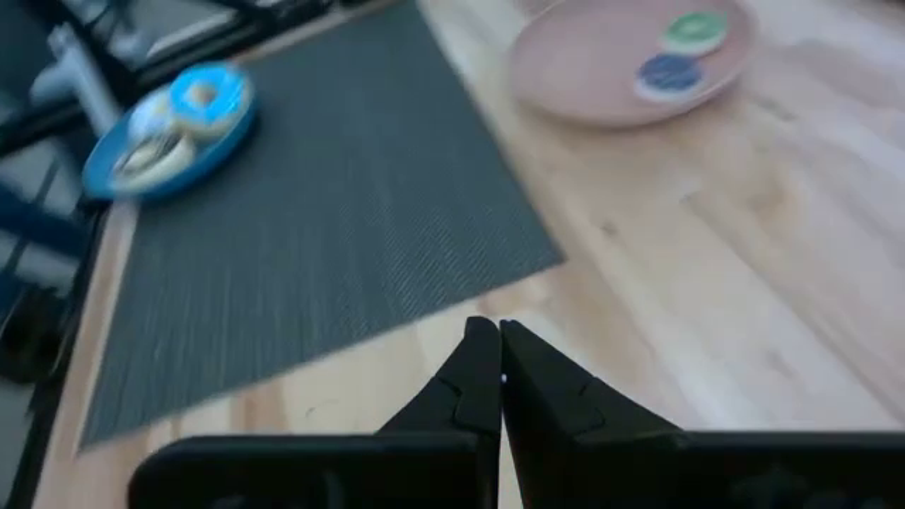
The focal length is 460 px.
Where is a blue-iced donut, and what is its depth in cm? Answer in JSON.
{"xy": [212, 91], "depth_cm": 48.8}
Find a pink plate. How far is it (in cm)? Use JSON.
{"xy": [583, 48], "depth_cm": 42.1}
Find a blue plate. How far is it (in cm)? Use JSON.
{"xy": [111, 147], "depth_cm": 49.9}
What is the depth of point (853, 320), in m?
0.23
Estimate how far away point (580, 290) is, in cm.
28.5
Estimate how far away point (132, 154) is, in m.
0.47
